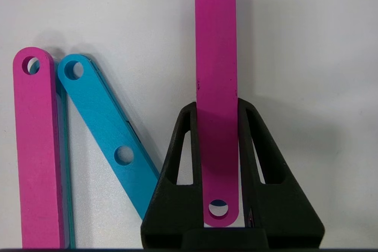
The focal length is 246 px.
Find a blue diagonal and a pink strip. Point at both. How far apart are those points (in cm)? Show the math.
Blue diagonal: pixel (106, 132), depth: about 12.4 cm
Pink strip: pixel (216, 56), depth: about 11.3 cm
Offset in the image plane: about 6.6 cm
Depth offset = 12.4 - 11.3 = 1.1 cm
Total distance = sqrt(offset in the image plane^2 + depth offset^2) = sqrt(6.6^2 + 1.1^2) = 6.7 cm
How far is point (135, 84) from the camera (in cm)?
12.9
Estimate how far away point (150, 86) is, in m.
0.129
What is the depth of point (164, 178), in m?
0.087
